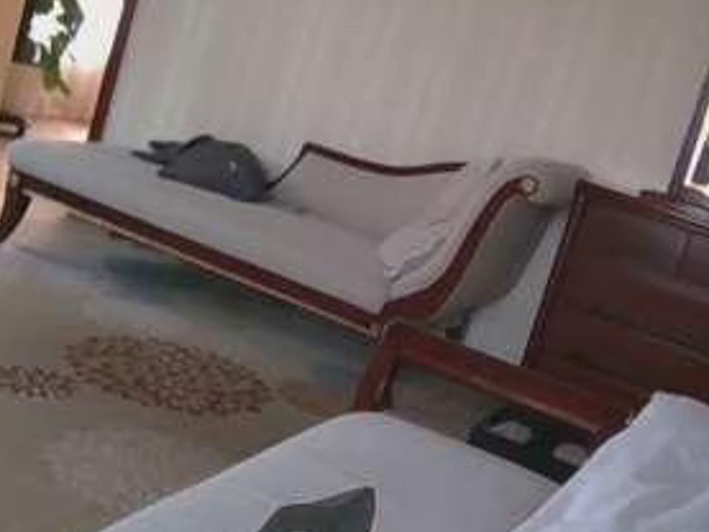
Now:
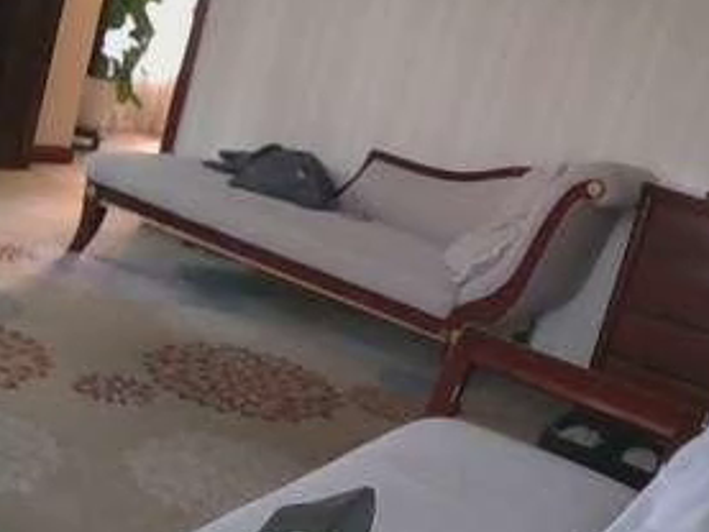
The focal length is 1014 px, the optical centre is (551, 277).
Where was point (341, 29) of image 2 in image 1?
[276, 20]
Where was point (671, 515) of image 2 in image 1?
[589, 508]
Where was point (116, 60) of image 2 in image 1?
[43, 45]
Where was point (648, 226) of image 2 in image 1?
[582, 223]
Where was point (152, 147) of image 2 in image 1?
[79, 135]
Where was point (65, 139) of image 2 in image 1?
out of view
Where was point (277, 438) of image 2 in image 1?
[202, 432]
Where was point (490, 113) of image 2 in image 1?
[426, 108]
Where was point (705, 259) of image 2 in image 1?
[637, 257]
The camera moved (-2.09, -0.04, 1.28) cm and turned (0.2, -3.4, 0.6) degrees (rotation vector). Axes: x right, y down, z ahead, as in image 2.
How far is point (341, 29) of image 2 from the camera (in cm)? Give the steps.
Match in image 1: (276, 20)
Lens distortion: small
Without the rotation = (276, 20) rotated by (-0.2, 3.4, -0.6) degrees = (337, 30)
Parallax in x = 337 - 341 = -4 px, too small to triangulate
Depth by eye ~ 402.3 cm
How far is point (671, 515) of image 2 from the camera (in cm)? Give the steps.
Match in image 1: (589, 508)
Lens distortion: small
Without the rotation = (589, 508) rotated by (-0.2, 3.4, -0.6) degrees = (652, 512)
Parallax in x = 652 - 671 = -19 px
Pixels from centre = 652 - 551 = 101 px
Depth = (focal length * move right - pixels from centre * move ahead) / parallax = (1014 * (-2.09) - 101 * 1.28) / (-19) = (-2119.26 - 129.28) / (-19) = -2248.54 / (-19) = 118.3 cm
